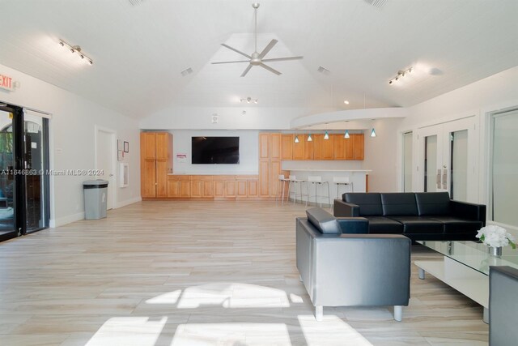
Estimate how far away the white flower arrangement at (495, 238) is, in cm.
242.8
